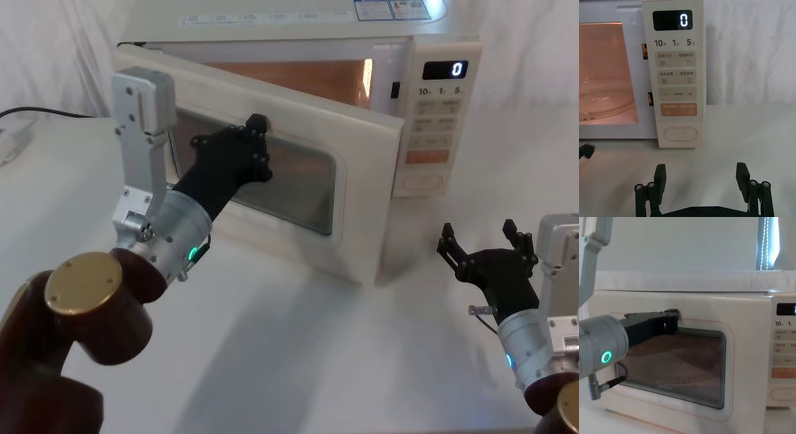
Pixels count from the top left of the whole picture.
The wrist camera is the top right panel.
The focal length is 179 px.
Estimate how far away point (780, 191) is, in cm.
24.5
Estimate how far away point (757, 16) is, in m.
0.511
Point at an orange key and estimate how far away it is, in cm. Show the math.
Pixel: (679, 110)
Edges: (661, 110), (697, 109)
Span in the image = sqrt((697 - 661)**2 + (110 - 109)**2) = 36 px
Real span ~ 5.8 cm
Distance = focal length * real span / span in the image = 179 * 5.8 / 36 = 28.8 cm
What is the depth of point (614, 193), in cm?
24.6
